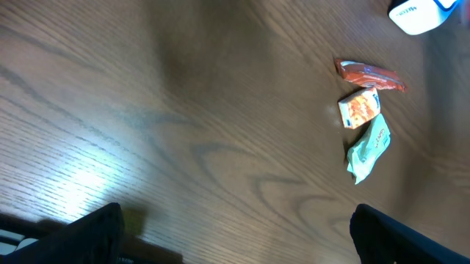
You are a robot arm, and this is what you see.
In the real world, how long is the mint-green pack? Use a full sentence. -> The overall length of the mint-green pack works out to 11.1cm.
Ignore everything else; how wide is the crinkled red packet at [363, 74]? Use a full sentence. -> Side to side, the width of the crinkled red packet at [363, 74] is about 3.6cm.
